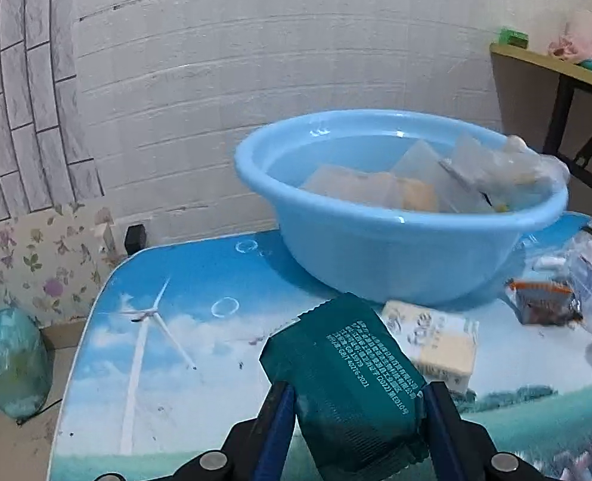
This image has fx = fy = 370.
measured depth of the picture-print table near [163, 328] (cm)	25.4
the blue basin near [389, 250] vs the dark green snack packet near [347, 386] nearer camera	dark green snack packet
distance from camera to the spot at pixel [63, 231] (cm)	78.1
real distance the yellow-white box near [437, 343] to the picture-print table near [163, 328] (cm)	19.1
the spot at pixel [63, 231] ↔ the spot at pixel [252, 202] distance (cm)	48.6
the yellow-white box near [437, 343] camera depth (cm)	19.2
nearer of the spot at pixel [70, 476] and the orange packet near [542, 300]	spot at pixel [70, 476]
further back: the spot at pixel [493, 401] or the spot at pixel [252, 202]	spot at pixel [252, 202]
